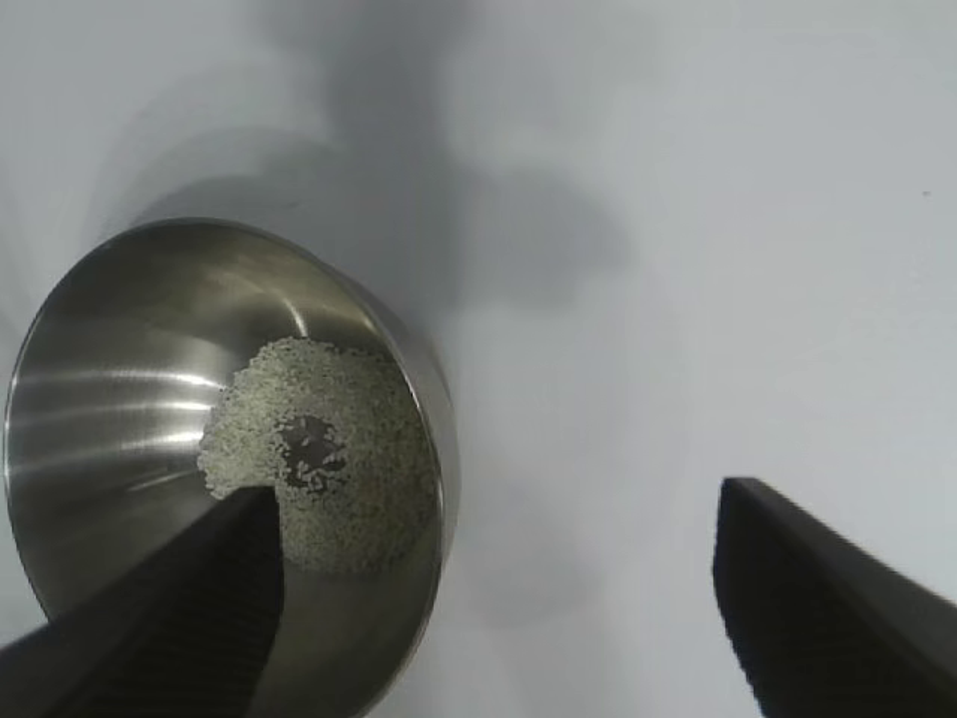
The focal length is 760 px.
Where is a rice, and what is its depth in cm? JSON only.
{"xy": [317, 422], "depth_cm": 36.2}
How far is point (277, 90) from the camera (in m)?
0.37
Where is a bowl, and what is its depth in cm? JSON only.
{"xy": [138, 340], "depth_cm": 33.3}
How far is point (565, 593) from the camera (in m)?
0.33
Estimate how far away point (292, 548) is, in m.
0.36
